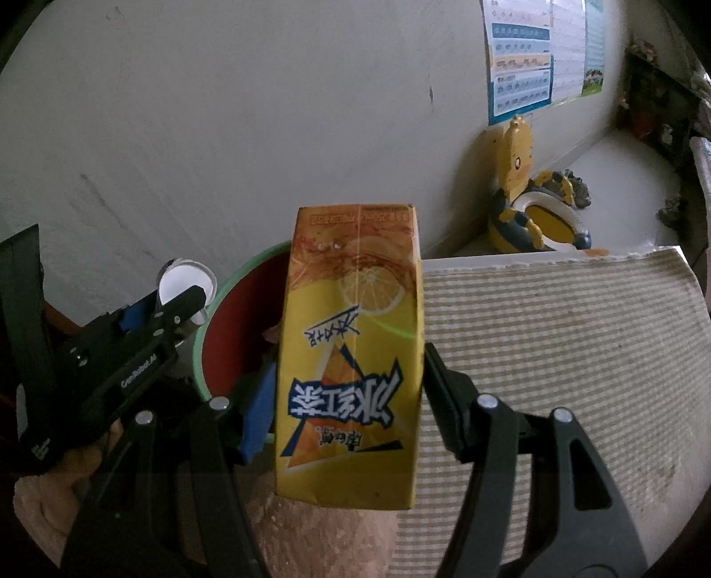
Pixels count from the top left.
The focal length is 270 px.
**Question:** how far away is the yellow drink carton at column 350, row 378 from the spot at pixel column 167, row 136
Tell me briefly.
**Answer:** About 387 mm apart.

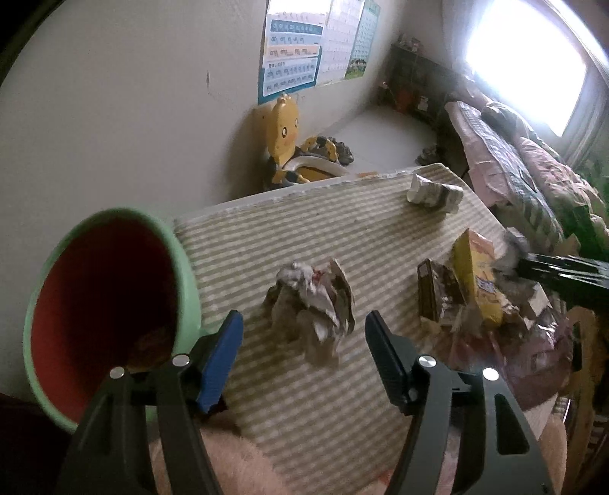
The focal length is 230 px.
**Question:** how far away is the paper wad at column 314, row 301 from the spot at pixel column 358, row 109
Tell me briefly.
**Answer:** About 1863 mm apart.

